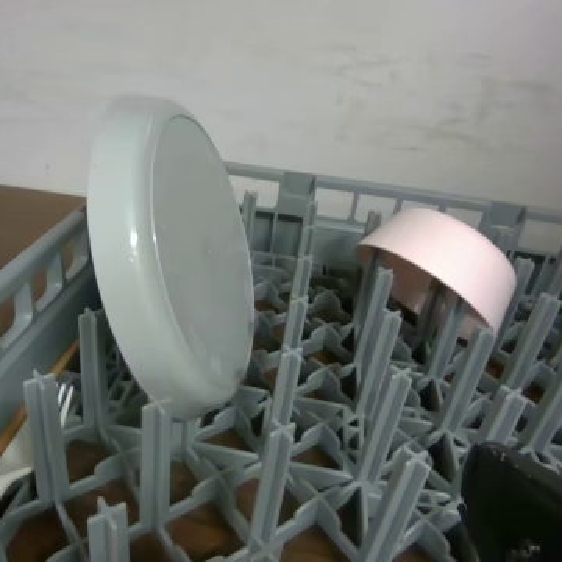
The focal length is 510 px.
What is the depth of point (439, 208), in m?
0.46
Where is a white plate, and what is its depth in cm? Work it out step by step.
Position in the image: (166, 231)
Opposite edges: (138, 99), (201, 414)
Span in pixels = √((201 − 138)² + (414 − 99)²) = 321 px
Physical span ≈ 15.6 cm
Distance = focal length × physical span / span in pixels = 510 × 15.6 / 321 = 24.8 cm
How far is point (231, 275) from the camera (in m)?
0.32
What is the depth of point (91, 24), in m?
0.56
